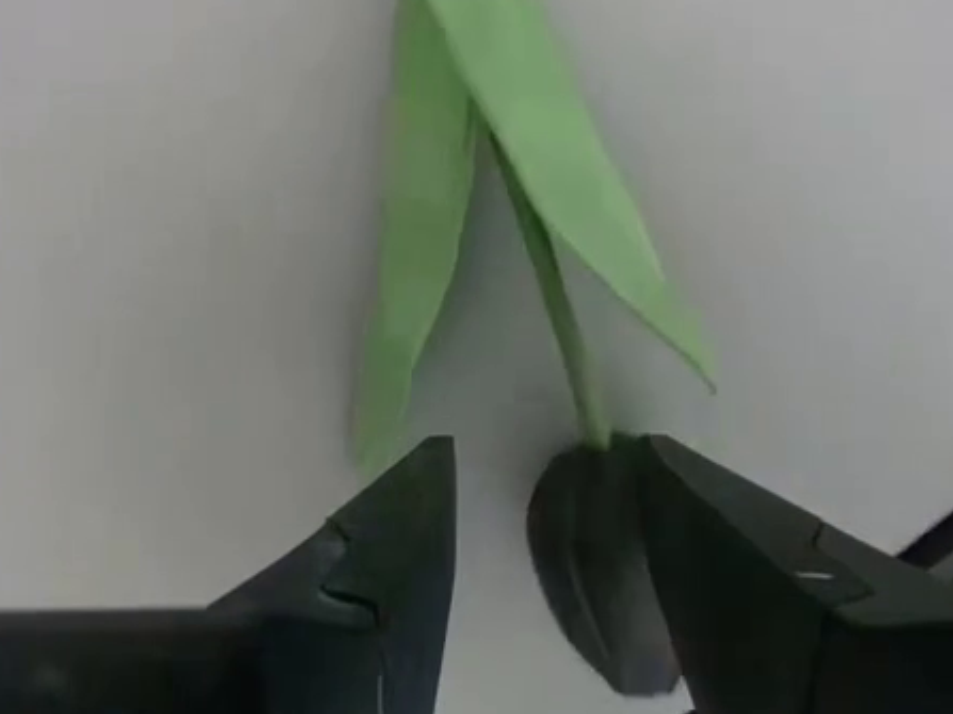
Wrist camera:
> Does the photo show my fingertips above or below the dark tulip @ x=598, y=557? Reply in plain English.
The fingertips appear above the dark tulip @ x=598, y=557 in the photo.
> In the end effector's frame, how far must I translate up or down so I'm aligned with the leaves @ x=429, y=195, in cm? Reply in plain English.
In the gripper frame, the vertical correction needed to align with the leaves @ x=429, y=195 is 4.0cm up.
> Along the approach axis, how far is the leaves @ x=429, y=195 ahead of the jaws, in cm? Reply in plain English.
Along the tool axis, the leaves @ x=429, y=195 sits beyond the tool tip by 1.4cm.
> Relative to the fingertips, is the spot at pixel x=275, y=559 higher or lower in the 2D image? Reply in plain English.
The spot at pixel x=275, y=559 is lower in the 2D image.
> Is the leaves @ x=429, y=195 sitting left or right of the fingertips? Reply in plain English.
The lateral correction needed for the leaves @ x=429, y=195 is to the left.
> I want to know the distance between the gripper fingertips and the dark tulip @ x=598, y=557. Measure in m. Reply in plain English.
The dark tulip @ x=598, y=557 sits 0.022m from the gripper's fingertips.
